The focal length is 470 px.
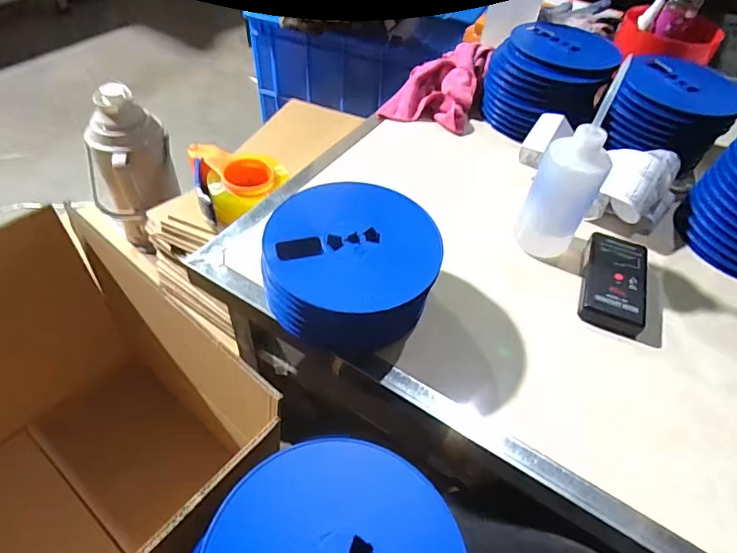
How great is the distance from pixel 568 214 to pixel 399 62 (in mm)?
826

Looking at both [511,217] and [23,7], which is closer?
[511,217]

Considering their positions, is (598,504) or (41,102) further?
(41,102)

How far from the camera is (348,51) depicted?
1.20 m

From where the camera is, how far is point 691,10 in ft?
2.93

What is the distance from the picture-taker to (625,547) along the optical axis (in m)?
0.41

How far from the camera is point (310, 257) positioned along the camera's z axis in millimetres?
446

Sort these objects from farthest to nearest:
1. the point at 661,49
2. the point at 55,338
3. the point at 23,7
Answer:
the point at 23,7 > the point at 661,49 > the point at 55,338

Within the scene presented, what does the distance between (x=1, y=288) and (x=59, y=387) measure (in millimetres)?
241

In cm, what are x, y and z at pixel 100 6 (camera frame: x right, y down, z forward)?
(-118.7, -119.4, 208.4)

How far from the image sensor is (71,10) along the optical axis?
2051 mm

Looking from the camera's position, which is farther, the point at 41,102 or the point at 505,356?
the point at 41,102

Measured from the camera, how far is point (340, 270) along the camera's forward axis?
0.45m

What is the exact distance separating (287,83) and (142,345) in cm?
84.9

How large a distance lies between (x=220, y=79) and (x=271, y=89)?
399mm

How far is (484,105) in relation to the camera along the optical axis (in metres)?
0.80

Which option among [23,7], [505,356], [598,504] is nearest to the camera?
[598,504]

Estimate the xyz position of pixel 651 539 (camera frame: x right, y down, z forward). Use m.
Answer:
(0.237, 0.220, 0.394)

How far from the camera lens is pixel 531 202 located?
0.57m

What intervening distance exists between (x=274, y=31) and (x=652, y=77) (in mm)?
921

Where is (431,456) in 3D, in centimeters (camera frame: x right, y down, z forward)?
(7.7, 22.2, 58.1)

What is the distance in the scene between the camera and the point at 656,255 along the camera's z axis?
61.7 centimetres

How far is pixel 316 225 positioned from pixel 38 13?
7.546ft
